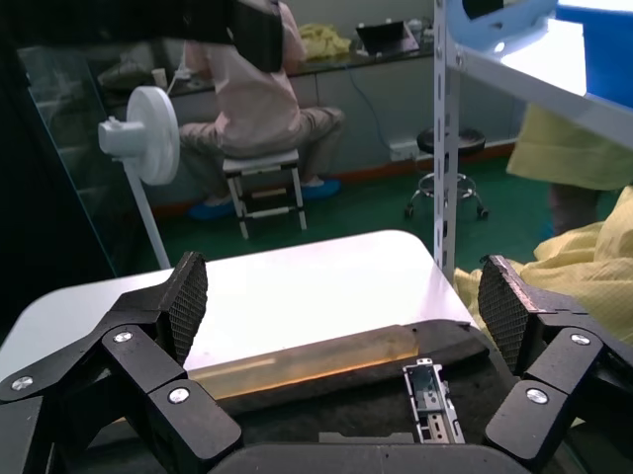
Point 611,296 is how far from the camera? It's about 46 centimetres away.
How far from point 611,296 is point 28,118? Somewhere around 163 centimetres.
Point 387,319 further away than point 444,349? Yes
